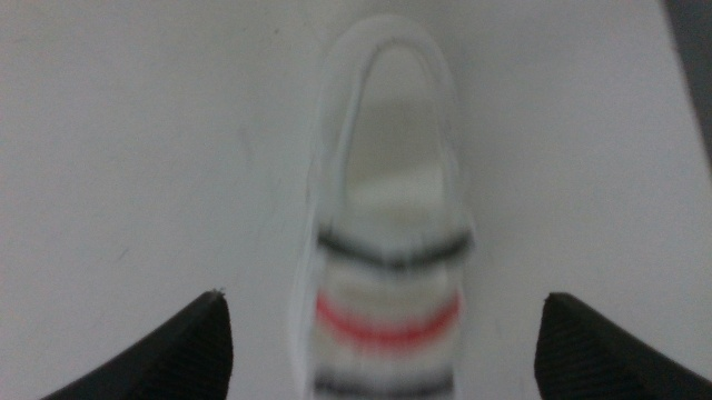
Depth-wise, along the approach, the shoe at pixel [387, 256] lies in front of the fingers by 4.2 centimetres.
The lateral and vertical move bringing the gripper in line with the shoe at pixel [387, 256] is 0.4 centimetres to the right and 0.1 centimetres up.
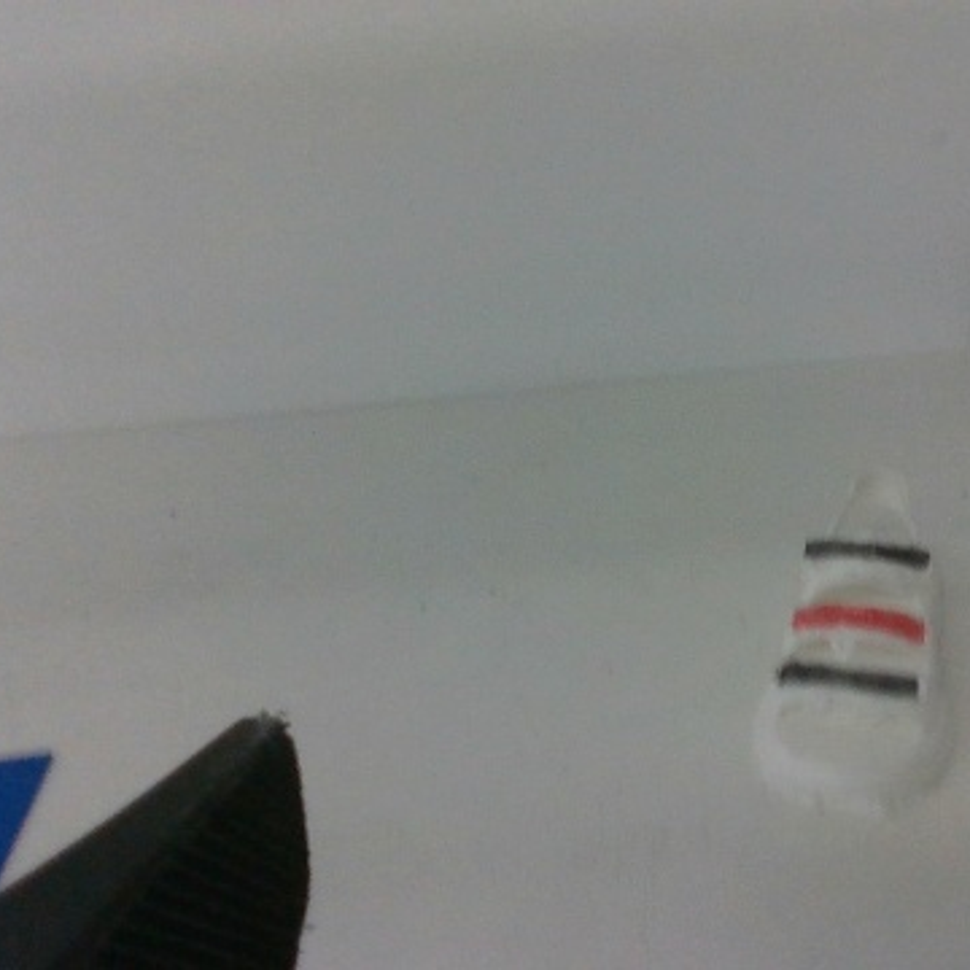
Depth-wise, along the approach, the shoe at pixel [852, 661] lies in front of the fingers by 22.9 centimetres.
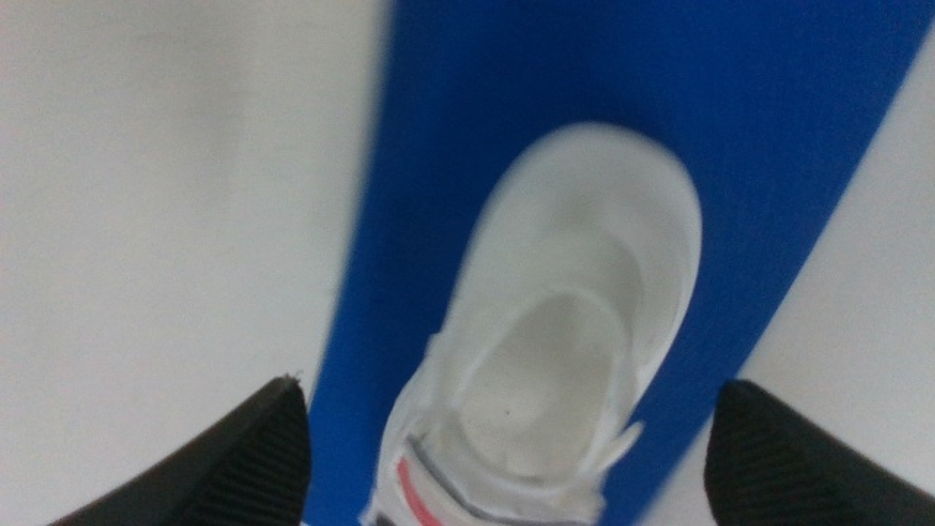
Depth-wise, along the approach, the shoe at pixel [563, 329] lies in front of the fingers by 4.8 centimetres.
